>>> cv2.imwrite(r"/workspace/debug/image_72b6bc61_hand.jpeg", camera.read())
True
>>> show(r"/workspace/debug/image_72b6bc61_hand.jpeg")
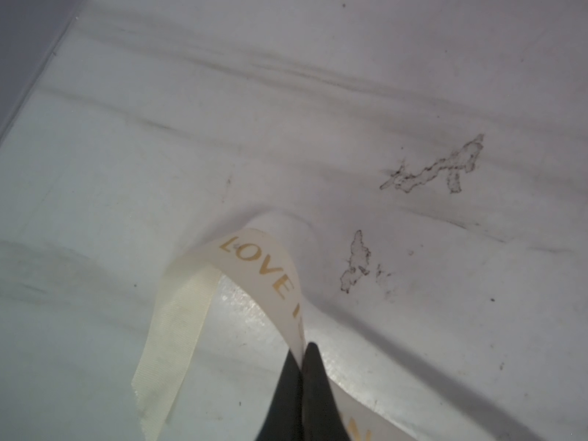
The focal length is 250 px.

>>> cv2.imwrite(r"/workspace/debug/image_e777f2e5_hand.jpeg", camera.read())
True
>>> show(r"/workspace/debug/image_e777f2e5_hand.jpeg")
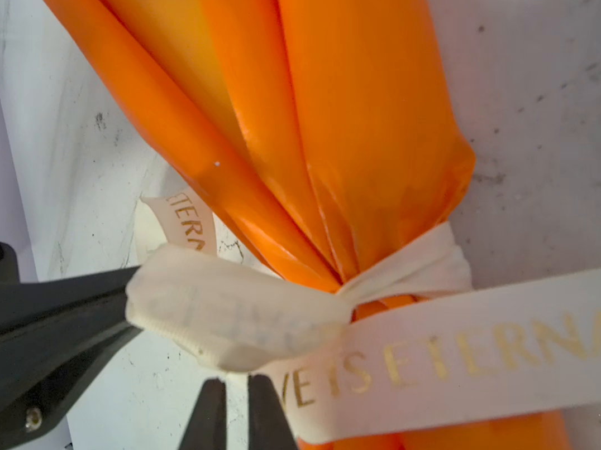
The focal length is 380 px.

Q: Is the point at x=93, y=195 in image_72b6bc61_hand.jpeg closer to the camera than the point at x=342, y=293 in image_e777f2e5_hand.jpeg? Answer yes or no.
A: No
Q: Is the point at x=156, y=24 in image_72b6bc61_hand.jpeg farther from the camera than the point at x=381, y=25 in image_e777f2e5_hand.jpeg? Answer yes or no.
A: Yes
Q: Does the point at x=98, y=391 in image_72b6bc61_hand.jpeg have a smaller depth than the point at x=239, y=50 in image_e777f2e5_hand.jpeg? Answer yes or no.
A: No
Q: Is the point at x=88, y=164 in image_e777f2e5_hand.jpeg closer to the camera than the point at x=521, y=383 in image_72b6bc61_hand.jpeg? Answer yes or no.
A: No
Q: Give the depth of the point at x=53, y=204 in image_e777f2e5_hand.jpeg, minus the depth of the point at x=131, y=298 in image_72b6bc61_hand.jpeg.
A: 317 mm
